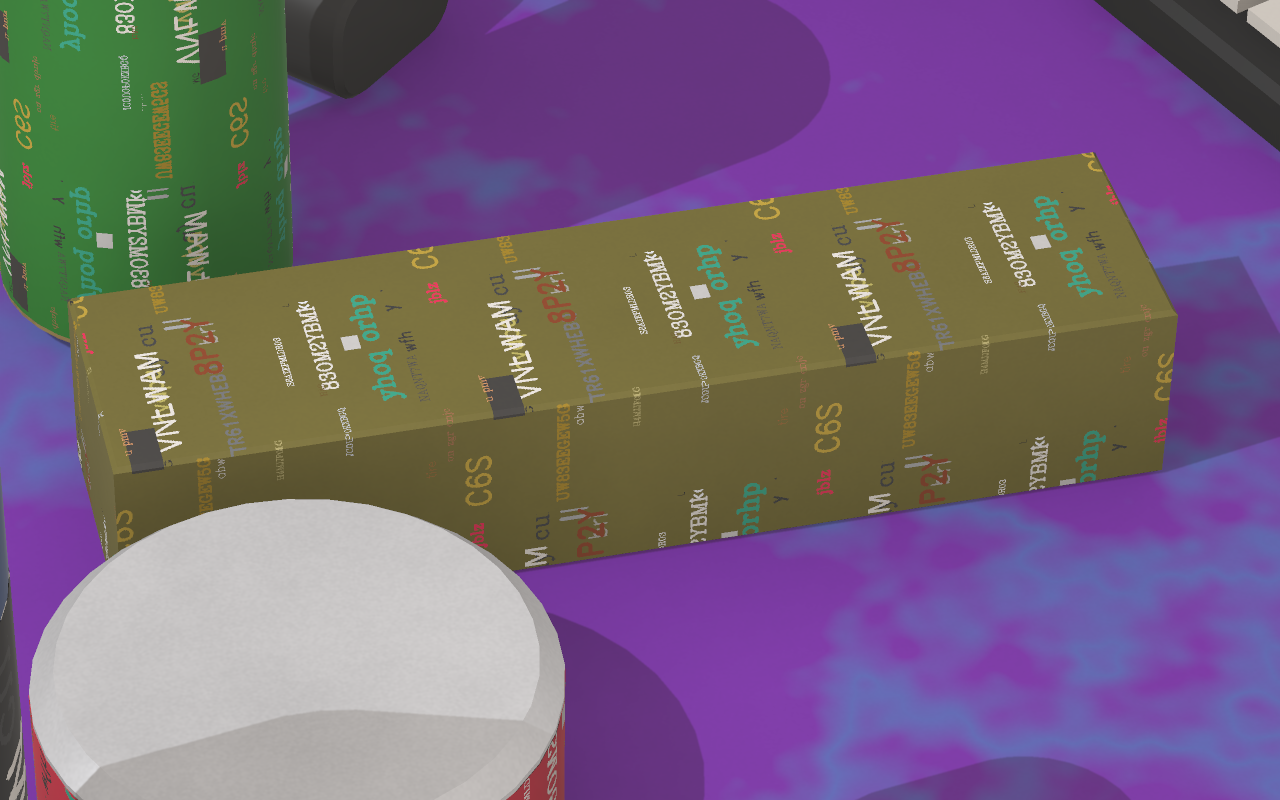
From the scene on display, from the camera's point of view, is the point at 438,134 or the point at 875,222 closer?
the point at 875,222

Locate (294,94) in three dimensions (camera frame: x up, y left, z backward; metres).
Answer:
(0.058, 0.066, -1.024)

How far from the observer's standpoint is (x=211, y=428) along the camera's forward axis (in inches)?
35.17

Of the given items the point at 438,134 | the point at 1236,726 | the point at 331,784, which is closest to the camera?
the point at 331,784

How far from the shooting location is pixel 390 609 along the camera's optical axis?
863 millimetres

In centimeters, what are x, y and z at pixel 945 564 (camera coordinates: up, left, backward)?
(-2.8, -5.2, -92.5)

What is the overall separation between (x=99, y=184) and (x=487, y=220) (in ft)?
0.295

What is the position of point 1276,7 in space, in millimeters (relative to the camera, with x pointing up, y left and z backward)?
(74, -121, -1021)

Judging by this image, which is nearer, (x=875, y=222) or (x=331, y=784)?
(x=331, y=784)

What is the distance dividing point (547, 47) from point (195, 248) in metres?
0.116

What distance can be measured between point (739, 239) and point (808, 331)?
27 mm

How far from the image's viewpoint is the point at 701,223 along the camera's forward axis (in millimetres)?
937

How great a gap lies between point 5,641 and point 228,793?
9.2cm

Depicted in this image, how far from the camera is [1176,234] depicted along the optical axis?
39.19 inches

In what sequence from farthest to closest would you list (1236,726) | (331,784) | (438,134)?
(438,134) > (1236,726) > (331,784)

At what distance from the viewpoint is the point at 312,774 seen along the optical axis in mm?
834

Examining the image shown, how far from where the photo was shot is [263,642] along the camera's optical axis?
2.809ft

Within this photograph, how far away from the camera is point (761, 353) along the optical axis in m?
0.910

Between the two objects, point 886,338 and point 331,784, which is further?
point 886,338

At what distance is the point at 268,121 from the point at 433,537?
103 millimetres

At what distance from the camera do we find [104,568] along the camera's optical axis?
2.851ft

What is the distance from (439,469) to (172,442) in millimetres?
45

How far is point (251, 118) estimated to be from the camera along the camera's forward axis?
938mm
